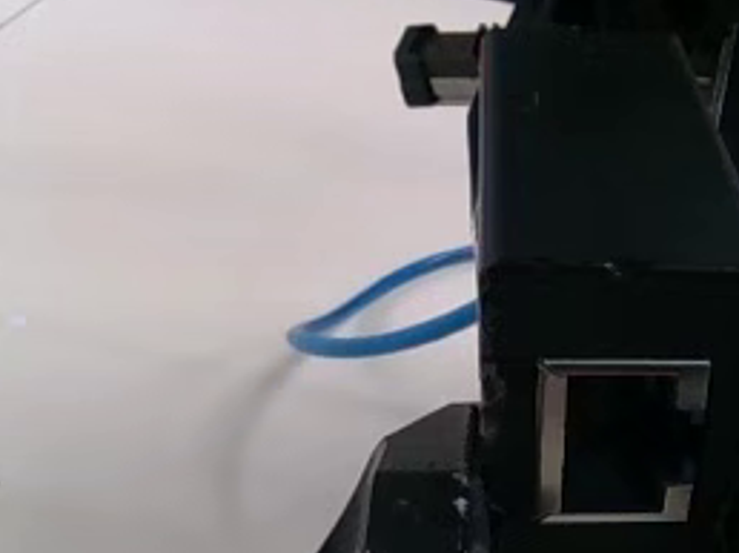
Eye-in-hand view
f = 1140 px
How far into the scene is the surface at (270, 462), counting from the camera?
Options: 201 millimetres | 510 millimetres | 126 millimetres | 320 millimetres
320 millimetres

Can you tell how far the surface at (436, 511) is from the camera?
Options: 43 millimetres | 14 millimetres | 77 millimetres | 24 millimetres
77 millimetres

Depth to the surface at (150, 491), please.
Options: 188 millimetres | 116 millimetres | 304 millimetres | 493 millimetres
304 millimetres

Quick sanity check: the surface at (264, 282) more than 180 millimetres out from the camera?
Options: No | Yes
Yes

Compare the surface at (654, 130) with the surface at (87, 522): which one is closer to the camera?
Options: the surface at (87, 522) | the surface at (654, 130)
the surface at (654, 130)

Depth reading at the surface at (494, 428)?
Options: 148 millimetres | 492 millimetres | 270 millimetres | 82 millimetres
82 millimetres

